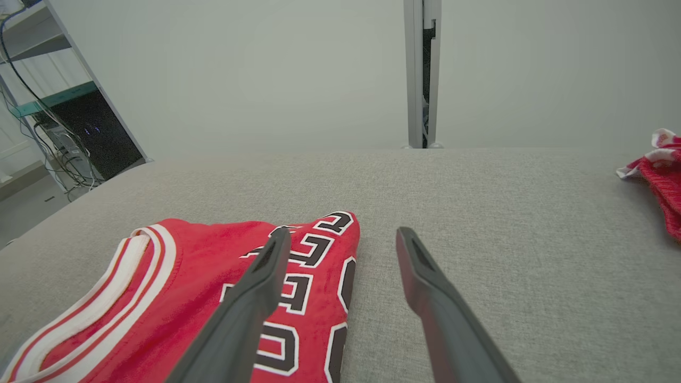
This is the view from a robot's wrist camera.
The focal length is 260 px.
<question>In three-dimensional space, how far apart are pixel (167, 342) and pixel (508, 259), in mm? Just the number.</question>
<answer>251</answer>
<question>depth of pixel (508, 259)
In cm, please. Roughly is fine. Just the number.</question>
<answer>20</answer>
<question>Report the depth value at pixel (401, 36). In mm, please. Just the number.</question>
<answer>539</answer>
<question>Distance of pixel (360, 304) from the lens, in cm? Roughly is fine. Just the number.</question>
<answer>19</answer>
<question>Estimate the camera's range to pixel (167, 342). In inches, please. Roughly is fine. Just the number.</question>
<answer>7</answer>
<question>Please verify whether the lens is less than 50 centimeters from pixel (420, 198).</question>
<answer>Yes</answer>
